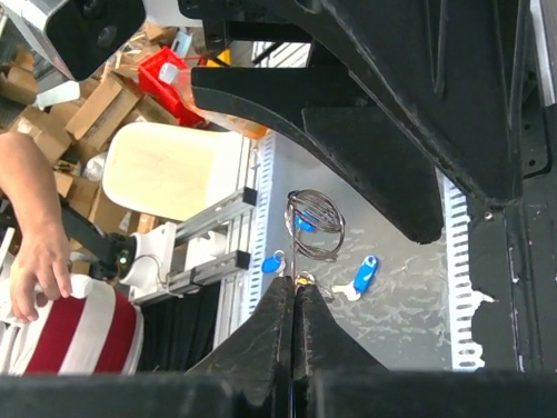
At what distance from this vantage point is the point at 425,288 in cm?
50.3

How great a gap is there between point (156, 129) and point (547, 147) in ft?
5.418

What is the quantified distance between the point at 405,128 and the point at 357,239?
0.483 metres

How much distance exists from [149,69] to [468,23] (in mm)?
3165

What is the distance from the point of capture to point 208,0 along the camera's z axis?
17.2cm

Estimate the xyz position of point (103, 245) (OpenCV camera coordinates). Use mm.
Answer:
(-356, 75, 1003)

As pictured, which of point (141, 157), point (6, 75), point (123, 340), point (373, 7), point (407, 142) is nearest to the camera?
point (373, 7)

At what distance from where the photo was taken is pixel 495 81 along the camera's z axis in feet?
0.435

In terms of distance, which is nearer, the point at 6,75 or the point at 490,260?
the point at 490,260

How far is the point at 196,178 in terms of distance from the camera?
6.270 ft

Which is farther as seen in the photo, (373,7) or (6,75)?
(6,75)

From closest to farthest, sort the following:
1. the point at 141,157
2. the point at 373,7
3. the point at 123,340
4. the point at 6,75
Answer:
the point at 373,7
the point at 123,340
the point at 141,157
the point at 6,75

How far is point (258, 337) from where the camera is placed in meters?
0.094

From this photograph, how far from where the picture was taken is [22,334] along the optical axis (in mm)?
863

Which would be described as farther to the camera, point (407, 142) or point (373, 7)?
point (407, 142)

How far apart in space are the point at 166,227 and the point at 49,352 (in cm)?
31.6

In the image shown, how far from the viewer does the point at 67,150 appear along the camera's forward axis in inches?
121.51

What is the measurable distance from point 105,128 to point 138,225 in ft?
2.132

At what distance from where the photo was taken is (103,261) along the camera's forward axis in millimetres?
999

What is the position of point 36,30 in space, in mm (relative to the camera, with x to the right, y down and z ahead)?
(-79, -58, 163)

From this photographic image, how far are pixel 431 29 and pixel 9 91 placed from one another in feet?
13.417

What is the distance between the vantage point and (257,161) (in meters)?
0.878

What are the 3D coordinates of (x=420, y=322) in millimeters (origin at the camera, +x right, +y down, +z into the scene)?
(150, 120, 493)
